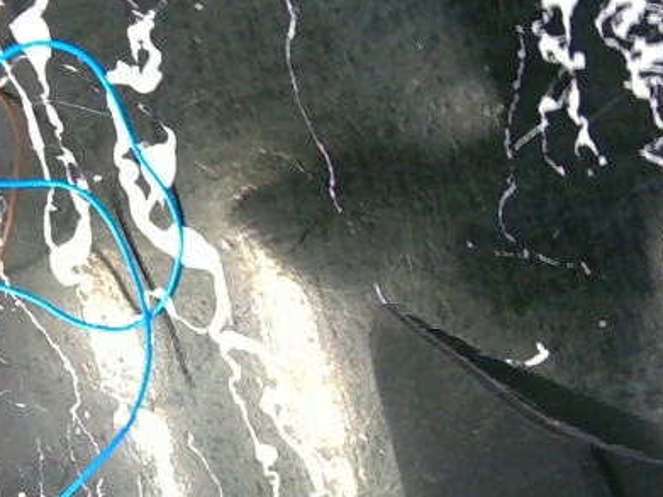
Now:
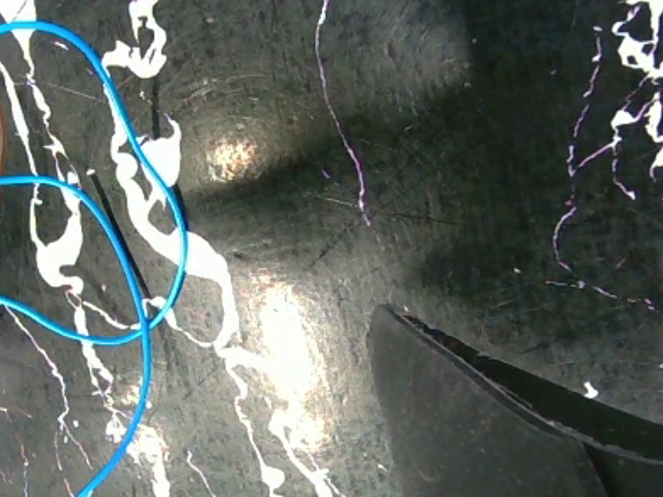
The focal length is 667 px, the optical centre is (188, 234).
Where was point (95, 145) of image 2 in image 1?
[102, 154]
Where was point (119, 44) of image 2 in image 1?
[120, 64]
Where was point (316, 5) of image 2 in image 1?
[285, 22]
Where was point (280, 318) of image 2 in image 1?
[266, 301]
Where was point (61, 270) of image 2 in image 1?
[73, 270]
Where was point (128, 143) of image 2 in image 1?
[130, 150]
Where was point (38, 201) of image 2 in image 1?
[52, 207]
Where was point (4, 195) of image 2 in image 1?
[21, 202]
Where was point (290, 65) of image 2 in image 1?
[267, 74]
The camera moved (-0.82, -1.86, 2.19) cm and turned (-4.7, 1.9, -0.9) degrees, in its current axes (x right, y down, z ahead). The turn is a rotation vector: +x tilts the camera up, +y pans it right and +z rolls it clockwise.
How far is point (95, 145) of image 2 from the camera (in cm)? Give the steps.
Match in image 1: (102, 154)
Lens distortion: small
With the camera's turn undone = (102, 154) rotated by (4.7, -1.9, 0.9) degrees = (80, 96)
Disparity in y = 96 − 145 = -49 px
Pixels from centre = 96 − 234 = -138 px
Depth = (focal length × move down − pixels from centre × move ahead) / disparity = (667 × (-1.86) − (-138) × 2.19) / (-49) = (-1240.62 − (-302.22)) / (-49) = -938.4 / (-49) = 19.2 cm
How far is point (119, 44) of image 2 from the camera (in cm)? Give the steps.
Match in image 1: (120, 64)
Lens distortion: small
With the camera's turn undone = (120, 64) rotated by (4.7, -1.9, 0.9) degrees = (99, 2)
Disparity in y = 2 − 44 = -42 px
Pixels from centre = 2 − 234 = -232 px
Depth = (focal length × move down − pixels from centre × move ahead) / disparity = (667 × (-1.86) − (-232) × 2.19) / (-42) = (-1240.62 − (-508.08)) / (-42) = -732.54 / (-42) = 17.4 cm
